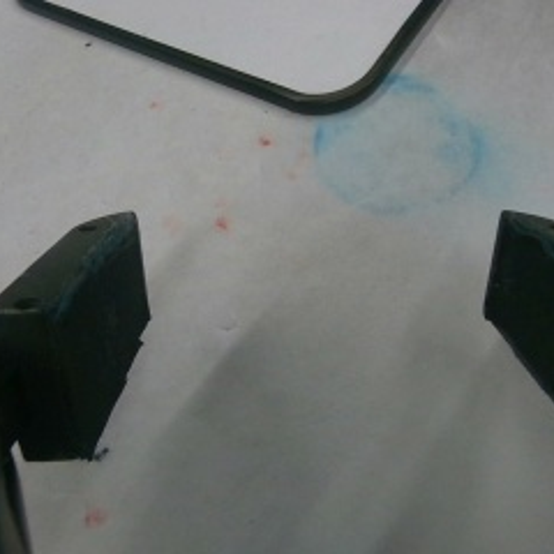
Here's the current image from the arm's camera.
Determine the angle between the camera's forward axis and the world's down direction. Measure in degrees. ~28°
